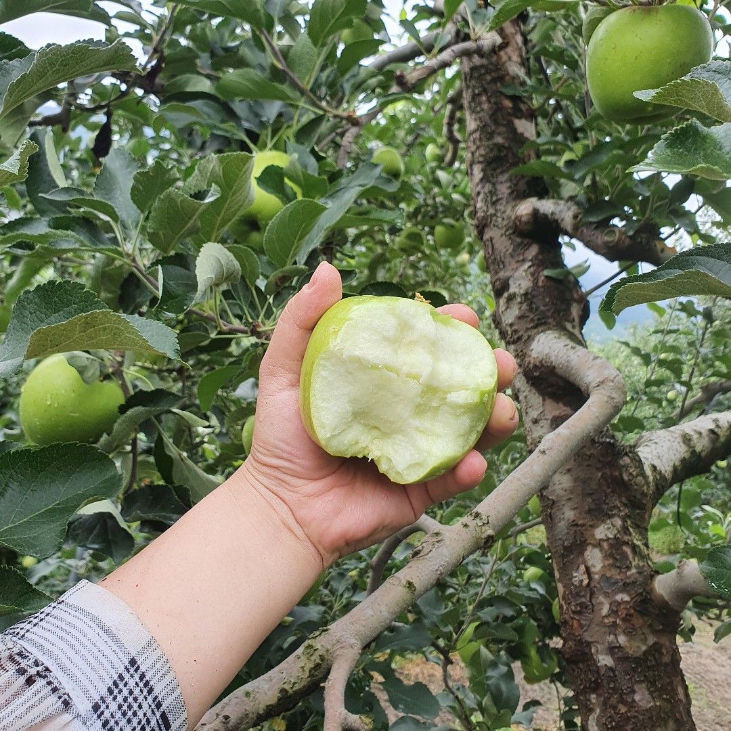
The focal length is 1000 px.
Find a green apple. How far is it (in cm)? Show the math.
Position in the image: (396, 385)
Opposite edges: (305, 353), (488, 417)
Apparent size = √((488 - 305)² + (417 - 353)²) = 194 px
Actual size ≈ 7.8 cm
Distance from the camera = focal length × actual size / apparent size = 1000 × 7.8 / 194 = 40.2 cm
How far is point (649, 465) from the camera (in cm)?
51.0
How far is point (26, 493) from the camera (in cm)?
37.4
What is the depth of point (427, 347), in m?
0.411
